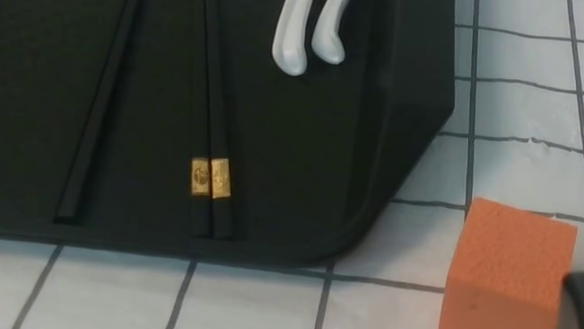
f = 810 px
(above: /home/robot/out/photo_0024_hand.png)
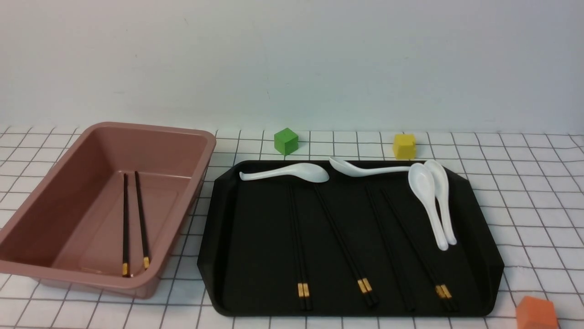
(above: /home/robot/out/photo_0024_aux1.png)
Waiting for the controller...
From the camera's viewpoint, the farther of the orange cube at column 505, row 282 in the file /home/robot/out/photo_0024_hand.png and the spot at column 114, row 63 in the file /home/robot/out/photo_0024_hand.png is the spot at column 114, row 63 in the file /home/robot/out/photo_0024_hand.png.
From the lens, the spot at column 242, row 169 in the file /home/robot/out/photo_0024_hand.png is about 0.324m away.
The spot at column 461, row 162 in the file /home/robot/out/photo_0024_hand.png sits 0.330m from the camera.
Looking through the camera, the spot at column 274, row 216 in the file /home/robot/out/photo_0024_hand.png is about 0.305m away.
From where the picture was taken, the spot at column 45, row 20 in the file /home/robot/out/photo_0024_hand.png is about 0.398m away.
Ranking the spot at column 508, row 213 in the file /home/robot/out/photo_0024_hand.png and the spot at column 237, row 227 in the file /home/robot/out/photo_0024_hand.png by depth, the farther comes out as the spot at column 237, row 227 in the file /home/robot/out/photo_0024_hand.png.
